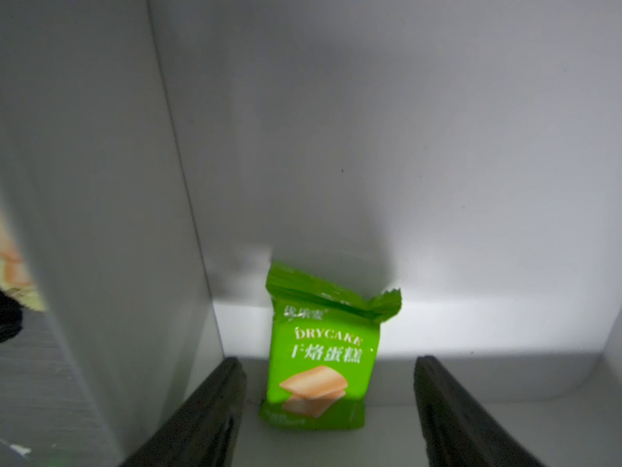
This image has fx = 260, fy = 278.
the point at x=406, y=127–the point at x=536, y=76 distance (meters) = 0.043
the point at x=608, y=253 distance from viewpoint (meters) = 0.102
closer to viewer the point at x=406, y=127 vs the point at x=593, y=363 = point at x=406, y=127
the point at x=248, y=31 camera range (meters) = 0.076
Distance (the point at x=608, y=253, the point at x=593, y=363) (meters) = 0.060
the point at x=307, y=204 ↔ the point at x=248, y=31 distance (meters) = 0.053
